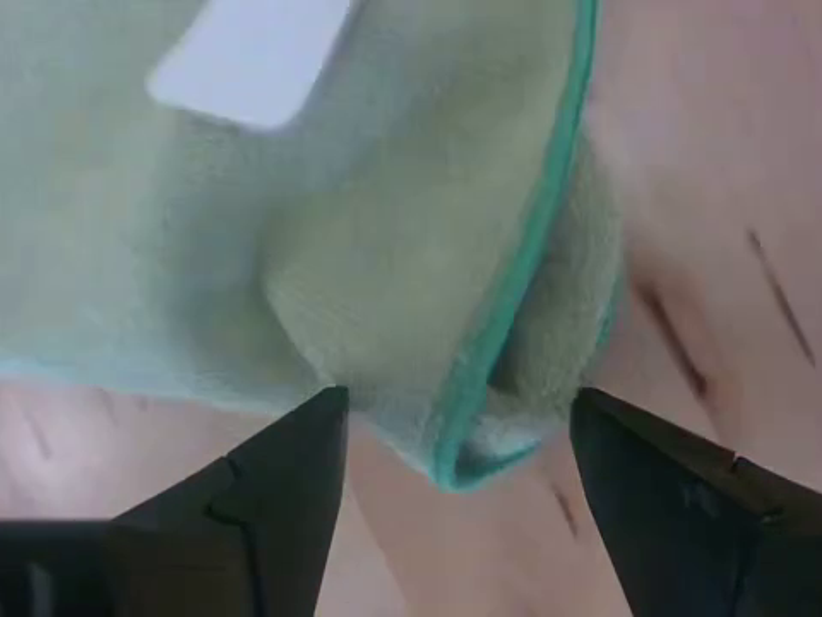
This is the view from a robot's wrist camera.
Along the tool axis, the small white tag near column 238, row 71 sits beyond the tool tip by 4.8 centimetres.
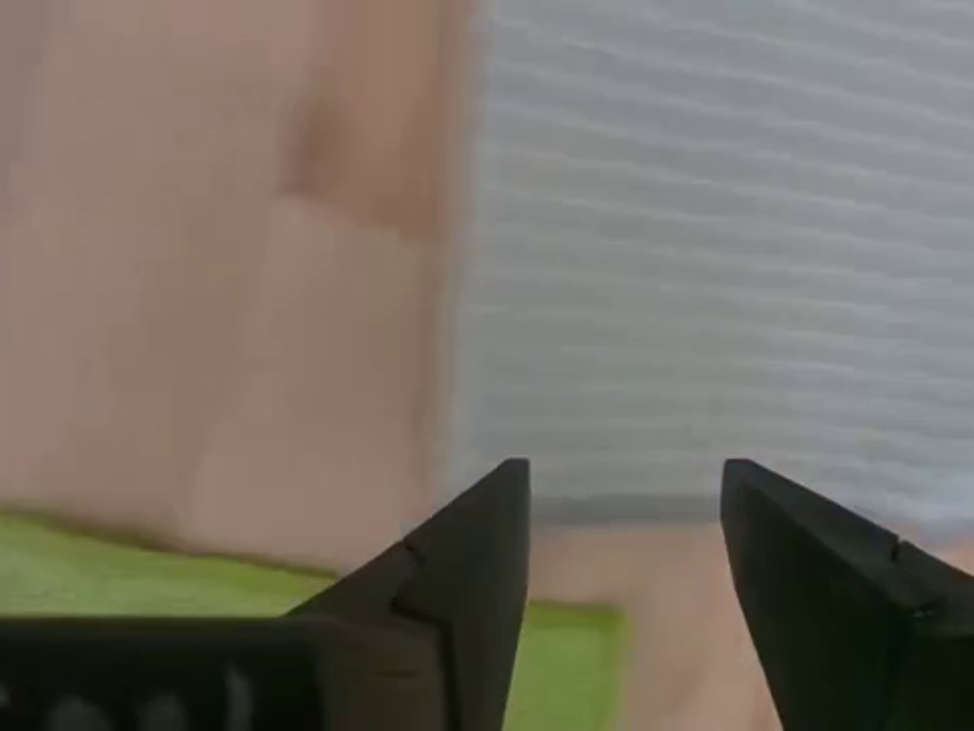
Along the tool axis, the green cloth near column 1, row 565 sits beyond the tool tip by 1.2 centimetres.
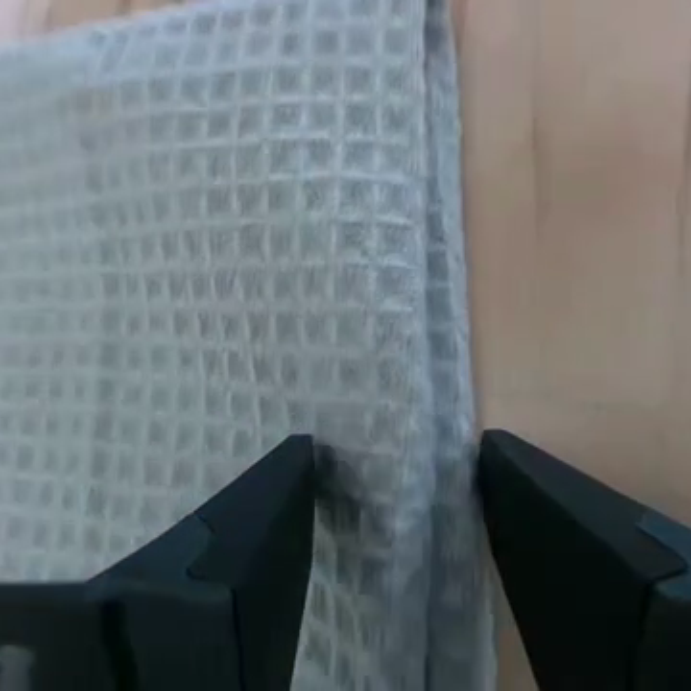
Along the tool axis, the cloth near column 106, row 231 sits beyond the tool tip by 4.5 centimetres.
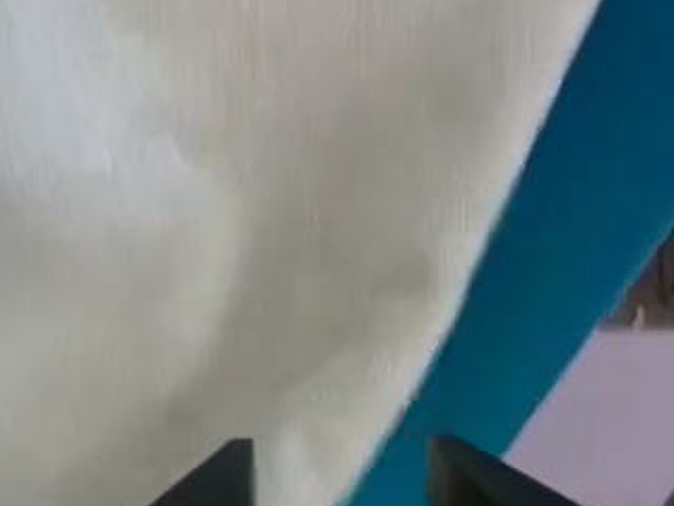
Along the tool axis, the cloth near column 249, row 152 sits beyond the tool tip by 5.1 centimetres.
